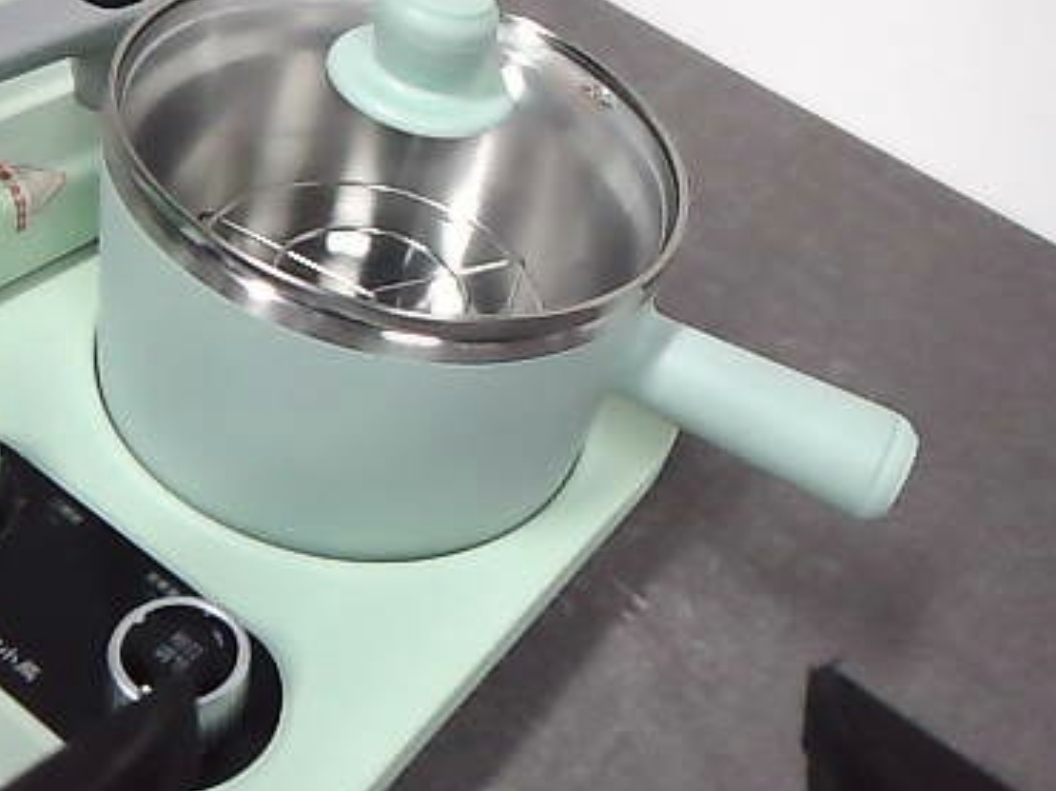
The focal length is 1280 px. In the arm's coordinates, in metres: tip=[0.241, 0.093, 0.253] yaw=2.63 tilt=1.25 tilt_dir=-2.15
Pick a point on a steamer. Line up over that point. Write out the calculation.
Steamer: at (309, 426)
Going straight down, the gripper lands: below the picture
Error right in the picture ≈ -0.025 m
Error up in the picture ≈ 0.166 m
Picture right, in the arm's axes = (cos(yaw), sin(yaw)) = (cos(2.63), sin(2.63)) = (-0.872, 0.490)
Picture up, in the arm's axes = (-sin(yaw), cos(yaw)) = (-0.490, -0.872)
Move = error right × picture right + error up × picture up = -0.025 × (-0.872, 0.490) + 0.166 × (-0.490, -0.872) = (-0.060, -0.157) m
New position = tip + move = (0.241, 0.093) + (-0.060, -0.157) = (0.181, -0.064) m
Distance to move = √((-0.060)² + (-0.157)²) = 0.168 m
Lined up before moving (within 0.02 m)? 0.168 ≥ 0.02, so no
